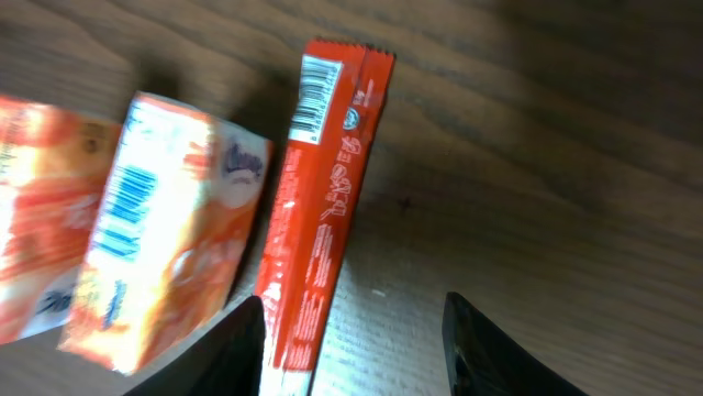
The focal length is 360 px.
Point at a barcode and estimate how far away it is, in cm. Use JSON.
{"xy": [321, 70], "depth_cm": 13.1}
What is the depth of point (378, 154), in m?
0.136
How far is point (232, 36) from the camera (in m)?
0.145
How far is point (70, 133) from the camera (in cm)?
10.5
